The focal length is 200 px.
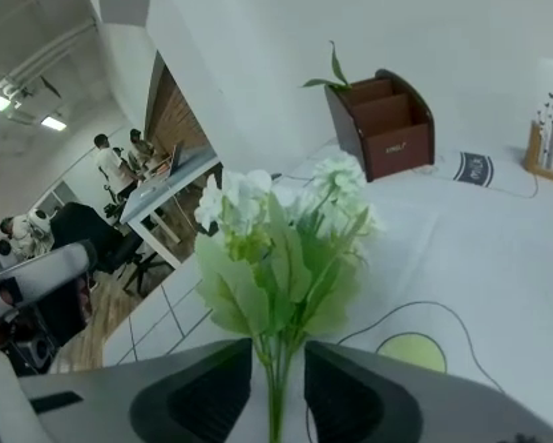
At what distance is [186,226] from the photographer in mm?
2428

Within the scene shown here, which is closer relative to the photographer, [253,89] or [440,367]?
[440,367]

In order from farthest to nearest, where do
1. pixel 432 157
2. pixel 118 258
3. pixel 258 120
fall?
pixel 118 258 > pixel 258 120 > pixel 432 157

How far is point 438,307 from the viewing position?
0.356 ft

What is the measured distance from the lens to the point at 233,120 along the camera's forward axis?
0.65 meters

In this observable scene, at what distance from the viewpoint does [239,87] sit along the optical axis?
1.998ft

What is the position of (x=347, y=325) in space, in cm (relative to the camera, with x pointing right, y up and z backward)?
(5.2, -7.4, -12.8)

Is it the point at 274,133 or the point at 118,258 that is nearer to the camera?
the point at 274,133

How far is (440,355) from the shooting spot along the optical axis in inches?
3.36

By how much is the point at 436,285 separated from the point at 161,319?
0.28 metres

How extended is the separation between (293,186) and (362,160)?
11.6cm

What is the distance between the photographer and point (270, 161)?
76.0 centimetres

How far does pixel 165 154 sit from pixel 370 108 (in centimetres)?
399.6

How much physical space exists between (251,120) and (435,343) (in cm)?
74.5

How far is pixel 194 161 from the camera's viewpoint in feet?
4.00

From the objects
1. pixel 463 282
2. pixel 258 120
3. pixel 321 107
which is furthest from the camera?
pixel 258 120

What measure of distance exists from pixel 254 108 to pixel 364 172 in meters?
0.56

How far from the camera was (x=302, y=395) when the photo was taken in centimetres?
10.1

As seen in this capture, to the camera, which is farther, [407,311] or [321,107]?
[321,107]

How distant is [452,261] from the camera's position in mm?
128

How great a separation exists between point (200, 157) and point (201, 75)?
705 millimetres

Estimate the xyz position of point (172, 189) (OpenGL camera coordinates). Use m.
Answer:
(-0.566, 0.180, -1.022)

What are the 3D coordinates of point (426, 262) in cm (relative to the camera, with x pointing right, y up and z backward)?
(12.2, -3.2, -13.8)
